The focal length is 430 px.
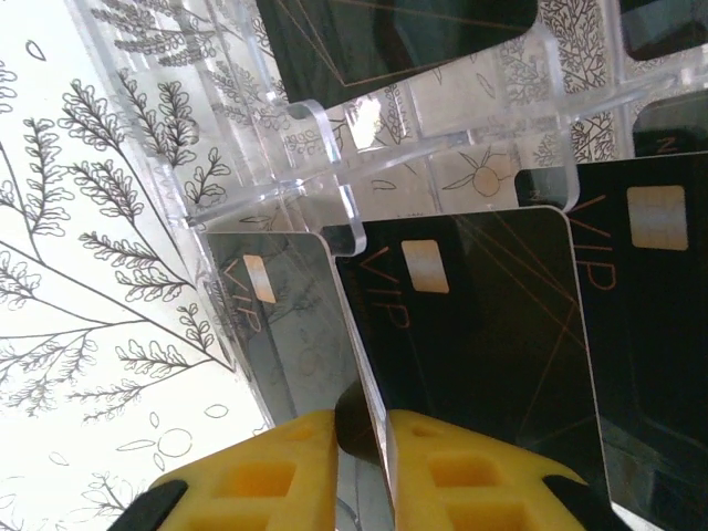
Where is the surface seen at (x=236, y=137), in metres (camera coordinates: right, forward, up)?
(-0.031, 0.112, 0.033)

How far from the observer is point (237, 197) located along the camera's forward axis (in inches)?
4.51

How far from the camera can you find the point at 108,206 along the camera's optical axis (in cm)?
10.4

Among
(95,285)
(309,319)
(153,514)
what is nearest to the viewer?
(153,514)

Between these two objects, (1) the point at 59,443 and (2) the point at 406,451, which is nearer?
(2) the point at 406,451

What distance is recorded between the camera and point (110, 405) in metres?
0.112

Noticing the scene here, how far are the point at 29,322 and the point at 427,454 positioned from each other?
0.318 feet

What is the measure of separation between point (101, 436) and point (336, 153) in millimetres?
99

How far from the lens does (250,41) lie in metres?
0.109

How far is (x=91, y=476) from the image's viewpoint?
114 millimetres

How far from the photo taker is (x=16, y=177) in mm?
96

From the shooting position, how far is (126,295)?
0.358 feet

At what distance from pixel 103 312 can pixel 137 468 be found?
4.5 cm

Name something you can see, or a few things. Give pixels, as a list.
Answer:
- black VIP card [476,321]
- clear acrylic stand [322,145]

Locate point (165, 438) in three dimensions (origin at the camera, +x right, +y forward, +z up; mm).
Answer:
(-53, 119, -48)

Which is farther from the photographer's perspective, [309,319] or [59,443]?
[59,443]

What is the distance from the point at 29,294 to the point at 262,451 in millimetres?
73

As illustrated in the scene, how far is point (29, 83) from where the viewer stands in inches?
3.70
